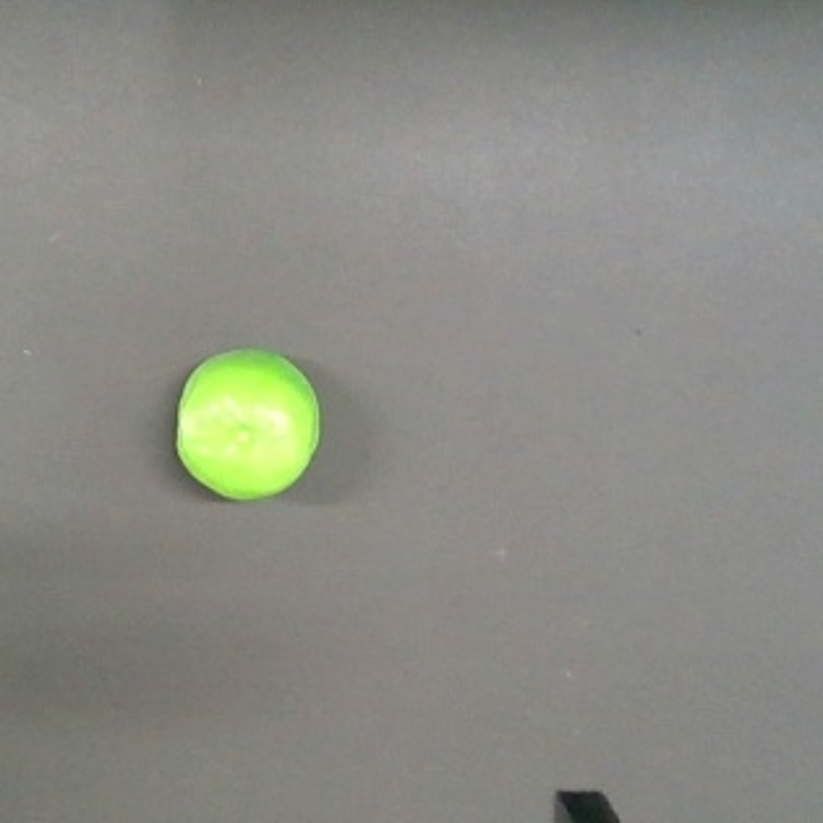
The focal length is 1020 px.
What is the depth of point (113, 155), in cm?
54.4
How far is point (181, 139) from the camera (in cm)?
54.3
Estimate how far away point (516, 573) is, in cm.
59.0
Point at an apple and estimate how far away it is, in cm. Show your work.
Location: (246, 421)
Endpoints: (248, 351), (248, 500)
Span in pixels = 500 - 351 = 149 px
Actual span ≈ 7.5 cm
Distance = focal length × actual span / span in pixels = 1020 × 7.5 / 149 = 51.3 cm
